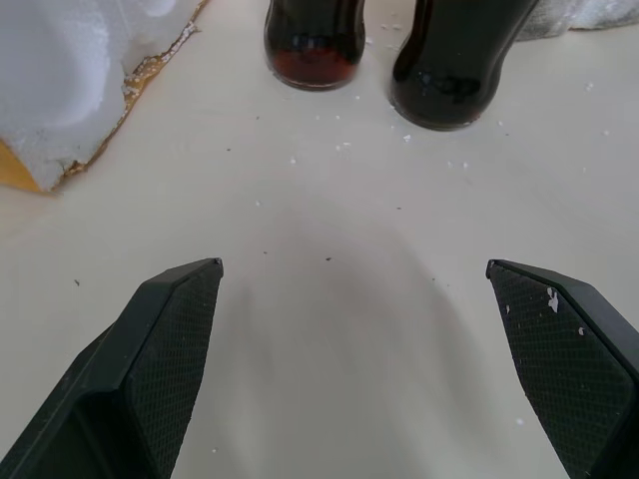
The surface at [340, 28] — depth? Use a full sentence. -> The surface at [340, 28] is at a depth of 20.1 cm.
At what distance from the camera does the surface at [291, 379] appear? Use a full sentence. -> The estimated depth of the surface at [291, 379] from the camera is 13.7 cm.
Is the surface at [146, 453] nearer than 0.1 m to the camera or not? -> Yes.
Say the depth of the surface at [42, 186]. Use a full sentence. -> The distance between the lens and the surface at [42, 186] is 17.0 cm.
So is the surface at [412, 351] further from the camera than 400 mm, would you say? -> No.
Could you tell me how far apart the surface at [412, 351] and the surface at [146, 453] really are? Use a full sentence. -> The distance from the surface at [412, 351] to the surface at [146, 453] is 10.5 cm.
